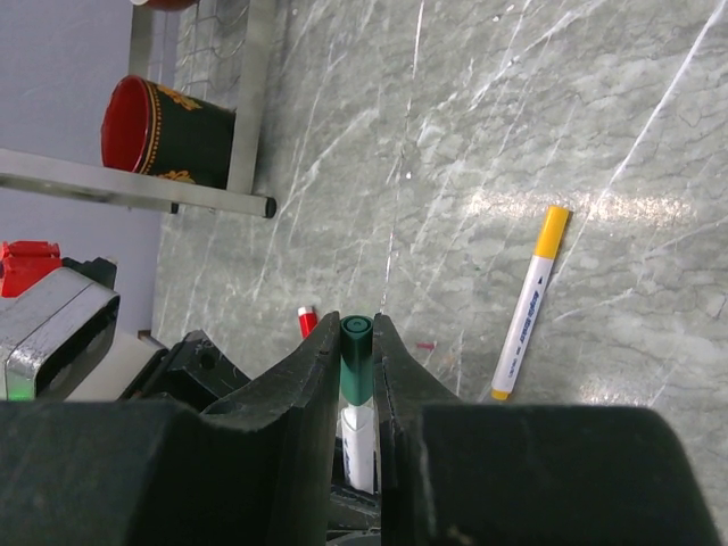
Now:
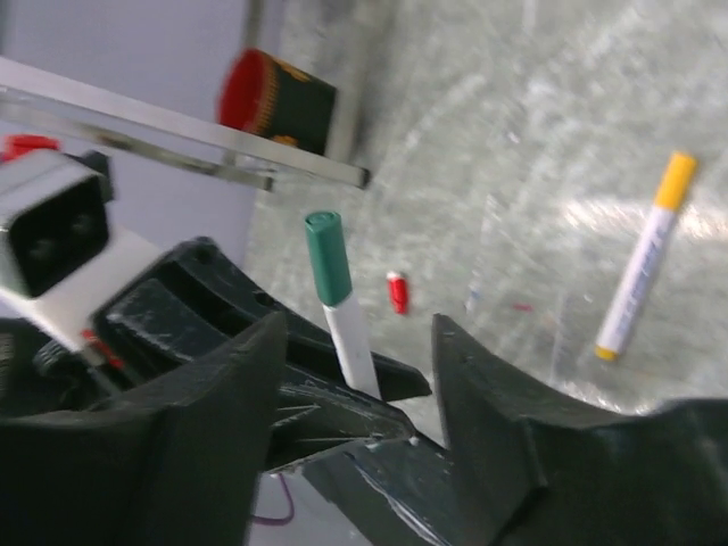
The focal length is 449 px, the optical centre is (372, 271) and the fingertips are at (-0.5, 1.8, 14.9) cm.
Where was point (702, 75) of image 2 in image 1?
[568, 127]
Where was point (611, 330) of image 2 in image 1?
[504, 372]
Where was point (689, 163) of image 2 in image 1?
[563, 214]
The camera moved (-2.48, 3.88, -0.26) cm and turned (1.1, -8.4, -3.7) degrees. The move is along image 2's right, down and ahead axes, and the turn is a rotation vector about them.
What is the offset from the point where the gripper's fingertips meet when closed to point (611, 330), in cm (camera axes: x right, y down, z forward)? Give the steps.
In image 1: (504, 372)
Lens distortion: small
With the camera's turn undone = (504, 372) rotated by (-1.1, 8.4, 3.7) degrees = (572, 398)
Parallax in y = 398 - 330 = 68 px
Pixels from centre = 398 - 271 = 127 px
Depth = (focal length * move down - pixels from centre * move ahead) / parallax = (449 * 3.88 - 127 * (-0.26)) / 68 = (1742.12 - (-33.02)) / 68 = 1775.14 / 68 = 26.1 cm
Right of the camera ≈ 14.1 cm
Down from the camera ≈ 3.5 cm
Offset = (right, down, depth) - fingertips = (14.1, 3.5, 26.1) - (-0.5, 1.8, 14.9) = (14.6, 1.7, 11.2) cm
Would the fingertips close on that exact spot? no
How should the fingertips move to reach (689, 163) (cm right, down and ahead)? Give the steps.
In image 1: (563, 214)
Lens distortion: small
With the camera's turn undone = (563, 214) rotated by (-1.1, 8.4, 3.7) degrees = (649, 234)
Parallax in y = 234 - 163 = 71 px
Pixels from centre = 234 - 271 = -37 px
Depth = (focal length * move down - pixels from centre * move ahead) / parallax = (449 * 3.88 - (-37) * (-0.26)) / 71 = (1742.12 - 9.62) / 71 = 1732.5 / 71 = 24.4 cm
Right of the camera ≈ 17.5 cm
Down from the camera ≈ -5.9 cm
Offset = (right, down, depth) - fingertips = (17.5, -5.9, 24.4) - (-0.5, 1.8, 14.9) = (18.0, -7.7, 9.5) cm
Would the fingertips close on that exact spot? no
